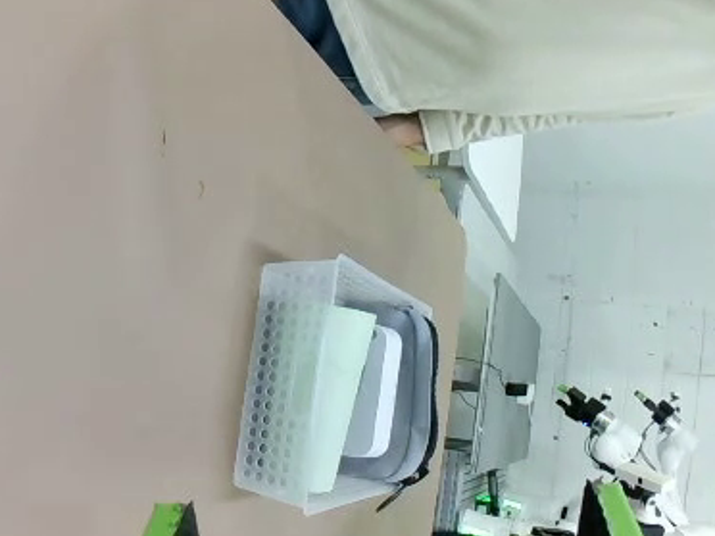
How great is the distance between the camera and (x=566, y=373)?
3.627 metres

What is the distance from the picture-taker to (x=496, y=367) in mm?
2151

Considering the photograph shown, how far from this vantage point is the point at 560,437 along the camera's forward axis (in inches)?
134.19

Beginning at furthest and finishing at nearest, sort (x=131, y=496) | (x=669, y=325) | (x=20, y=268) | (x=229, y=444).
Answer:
1. (x=669, y=325)
2. (x=229, y=444)
3. (x=131, y=496)
4. (x=20, y=268)

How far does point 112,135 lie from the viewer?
412 mm

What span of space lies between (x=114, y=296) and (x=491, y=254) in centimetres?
141.8

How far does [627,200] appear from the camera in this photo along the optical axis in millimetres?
3775

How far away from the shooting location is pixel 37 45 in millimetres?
349

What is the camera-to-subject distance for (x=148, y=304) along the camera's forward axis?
45.4cm

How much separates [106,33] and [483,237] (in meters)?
1.339

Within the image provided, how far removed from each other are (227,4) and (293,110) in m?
0.134

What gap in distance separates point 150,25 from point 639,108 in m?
0.562

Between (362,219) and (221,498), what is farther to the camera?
(362,219)

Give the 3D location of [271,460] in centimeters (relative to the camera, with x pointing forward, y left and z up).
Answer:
(55.6, 7.1, -15.9)

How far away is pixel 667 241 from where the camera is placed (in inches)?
141.66

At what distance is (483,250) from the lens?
1.680 meters

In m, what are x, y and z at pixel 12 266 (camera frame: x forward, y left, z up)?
(0.344, 0.186, 0.004)

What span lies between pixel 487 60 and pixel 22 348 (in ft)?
1.774

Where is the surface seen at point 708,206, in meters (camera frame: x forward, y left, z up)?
(3.541, -1.953, 0.372)

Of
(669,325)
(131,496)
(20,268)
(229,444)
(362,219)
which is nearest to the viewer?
(20,268)

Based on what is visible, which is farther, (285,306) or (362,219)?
(362,219)

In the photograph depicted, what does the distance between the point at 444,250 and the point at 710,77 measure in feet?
1.797

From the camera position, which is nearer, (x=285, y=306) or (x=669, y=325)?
(x=285, y=306)
